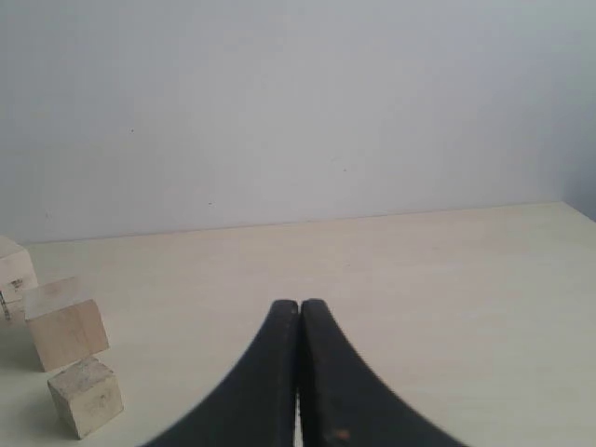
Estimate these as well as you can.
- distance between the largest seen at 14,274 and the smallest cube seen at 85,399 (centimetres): 26.0
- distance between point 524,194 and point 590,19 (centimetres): 24.5
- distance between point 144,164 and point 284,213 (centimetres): 21.1
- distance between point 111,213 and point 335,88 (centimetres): 37.0
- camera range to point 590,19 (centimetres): 58.5
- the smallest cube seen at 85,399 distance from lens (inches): 14.1
